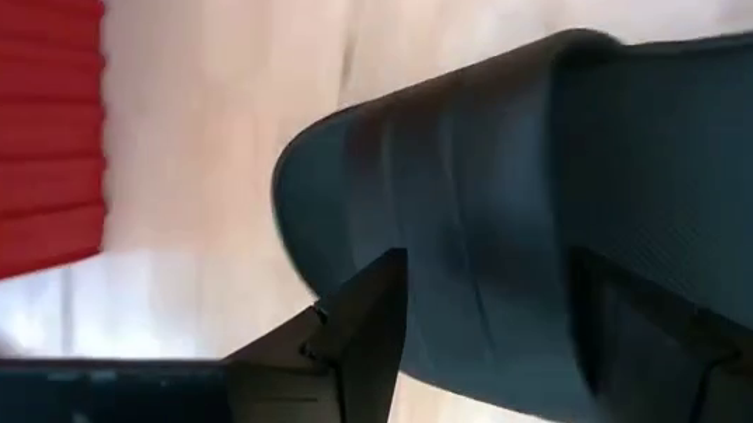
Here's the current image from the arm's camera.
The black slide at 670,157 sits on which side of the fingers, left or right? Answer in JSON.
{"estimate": "right"}
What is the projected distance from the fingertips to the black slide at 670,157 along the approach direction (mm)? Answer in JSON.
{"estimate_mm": 30}
